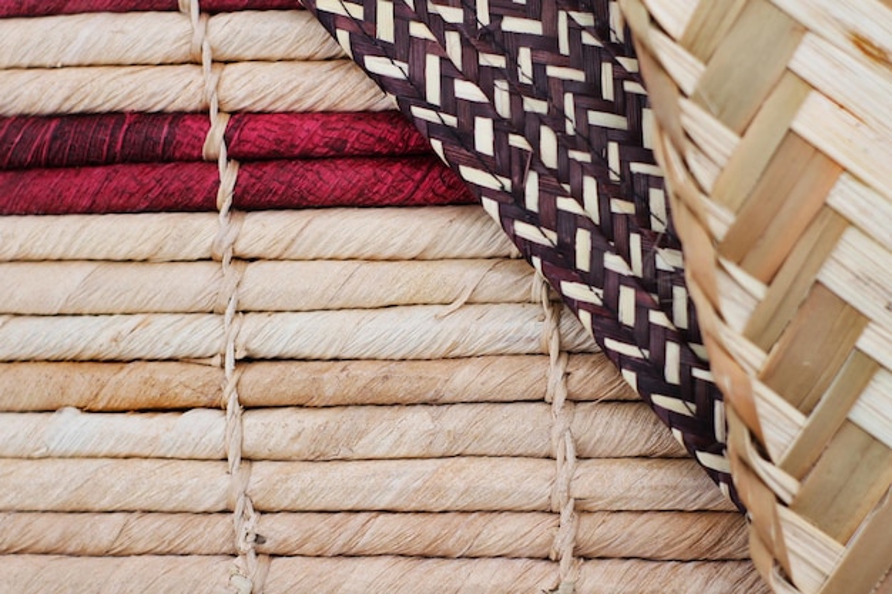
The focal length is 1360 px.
The braided stitching thread at (559, 440) is roughly 3mm across.
The estimated depth of the braided stitching thread at (559, 440) from the camera is 213mm.
